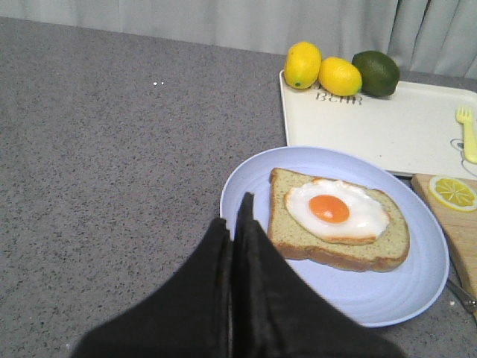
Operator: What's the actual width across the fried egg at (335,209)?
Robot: About 10.2 cm
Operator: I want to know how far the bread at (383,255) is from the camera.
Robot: About 35.1 cm
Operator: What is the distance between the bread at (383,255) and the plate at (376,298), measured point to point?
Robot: About 4.0 cm
